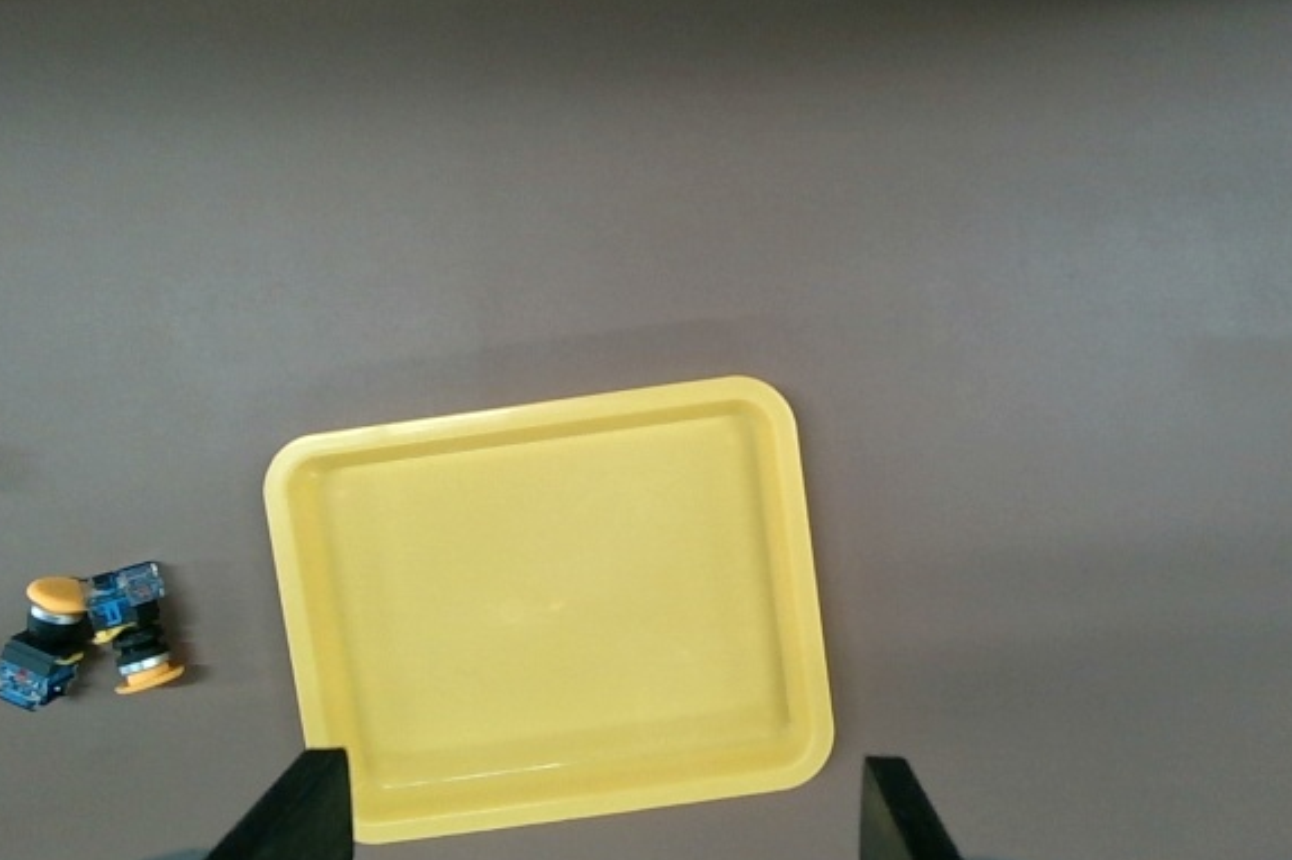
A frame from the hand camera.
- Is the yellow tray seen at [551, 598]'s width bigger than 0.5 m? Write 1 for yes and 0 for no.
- 0
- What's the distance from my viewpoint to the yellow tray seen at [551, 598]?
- 0.570 m
